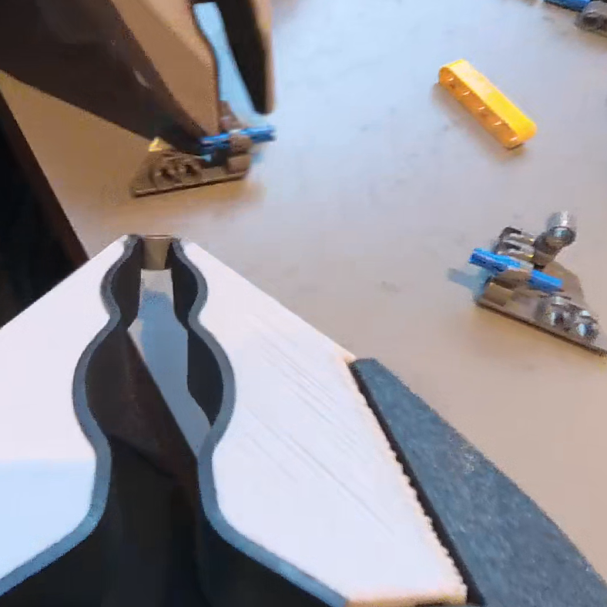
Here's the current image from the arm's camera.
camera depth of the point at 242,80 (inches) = 8
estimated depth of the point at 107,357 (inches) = 4
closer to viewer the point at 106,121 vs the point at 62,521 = point at 62,521
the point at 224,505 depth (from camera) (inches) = 3
